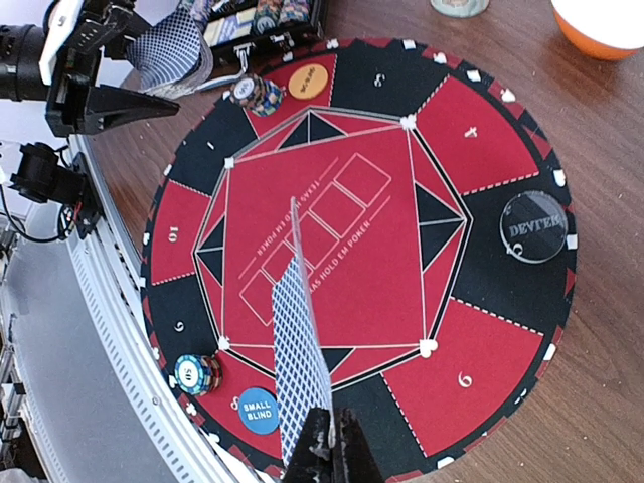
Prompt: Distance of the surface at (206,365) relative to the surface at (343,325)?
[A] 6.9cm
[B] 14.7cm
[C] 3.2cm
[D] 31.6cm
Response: [B] 14.7cm

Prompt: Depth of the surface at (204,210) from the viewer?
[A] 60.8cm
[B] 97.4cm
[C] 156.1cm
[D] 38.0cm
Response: [D] 38.0cm

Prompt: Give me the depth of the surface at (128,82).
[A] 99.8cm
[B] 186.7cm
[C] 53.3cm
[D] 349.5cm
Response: [C] 53.3cm

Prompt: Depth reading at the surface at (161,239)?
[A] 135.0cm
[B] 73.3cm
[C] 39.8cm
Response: [C] 39.8cm

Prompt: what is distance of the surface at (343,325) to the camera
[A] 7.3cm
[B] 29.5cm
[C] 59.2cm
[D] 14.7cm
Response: [B] 29.5cm

